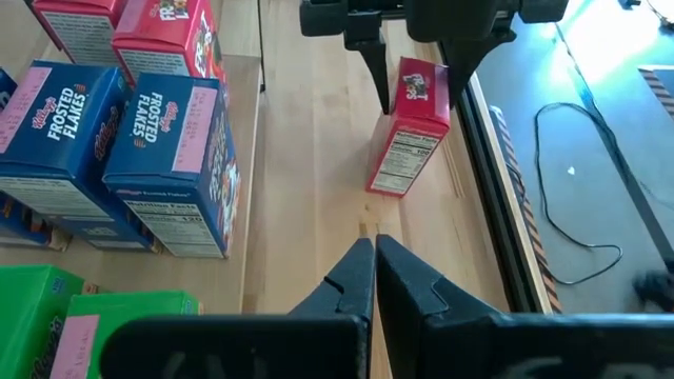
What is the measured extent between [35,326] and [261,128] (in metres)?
0.285

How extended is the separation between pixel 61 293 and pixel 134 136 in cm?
7.6

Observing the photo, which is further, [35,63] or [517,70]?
[517,70]

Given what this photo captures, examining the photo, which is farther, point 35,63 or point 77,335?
point 35,63

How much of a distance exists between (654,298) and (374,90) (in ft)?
5.097

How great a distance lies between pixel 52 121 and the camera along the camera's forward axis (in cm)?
16.4

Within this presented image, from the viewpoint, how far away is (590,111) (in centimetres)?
177.5

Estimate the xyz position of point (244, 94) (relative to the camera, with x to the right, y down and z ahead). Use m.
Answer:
(-0.098, -0.098, 0.345)

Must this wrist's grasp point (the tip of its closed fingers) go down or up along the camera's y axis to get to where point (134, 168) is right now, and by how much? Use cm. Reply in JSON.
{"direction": "up", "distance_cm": 2.9}

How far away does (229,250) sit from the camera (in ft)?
0.863

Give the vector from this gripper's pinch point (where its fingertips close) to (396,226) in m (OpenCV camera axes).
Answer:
(0.045, 0.018, 0.242)

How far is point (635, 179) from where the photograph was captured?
158.9 centimetres

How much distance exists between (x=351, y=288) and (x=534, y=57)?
2.295 m

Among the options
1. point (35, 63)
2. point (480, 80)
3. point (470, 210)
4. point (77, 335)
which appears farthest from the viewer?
point (480, 80)

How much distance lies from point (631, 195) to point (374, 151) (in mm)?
1754

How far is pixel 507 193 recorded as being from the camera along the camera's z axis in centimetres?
36.8

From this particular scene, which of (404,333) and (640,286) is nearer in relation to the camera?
(404,333)

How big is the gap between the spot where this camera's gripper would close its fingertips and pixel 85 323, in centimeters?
11.4

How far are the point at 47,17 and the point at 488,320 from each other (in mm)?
289

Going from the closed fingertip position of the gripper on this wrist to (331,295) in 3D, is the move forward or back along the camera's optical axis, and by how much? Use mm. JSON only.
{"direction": "back", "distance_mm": 43}

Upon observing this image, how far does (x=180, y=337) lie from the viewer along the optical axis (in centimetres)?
3.5

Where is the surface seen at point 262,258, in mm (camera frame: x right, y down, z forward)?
(-73, 62, 317)

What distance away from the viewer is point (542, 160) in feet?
5.133

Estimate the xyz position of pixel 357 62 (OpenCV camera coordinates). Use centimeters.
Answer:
(2.1, -17.2, 45.7)

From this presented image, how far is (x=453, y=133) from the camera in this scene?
0.422 meters

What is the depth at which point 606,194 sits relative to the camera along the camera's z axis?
1.523 m

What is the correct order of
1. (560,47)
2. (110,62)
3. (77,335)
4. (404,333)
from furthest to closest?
(560,47)
(110,62)
(77,335)
(404,333)
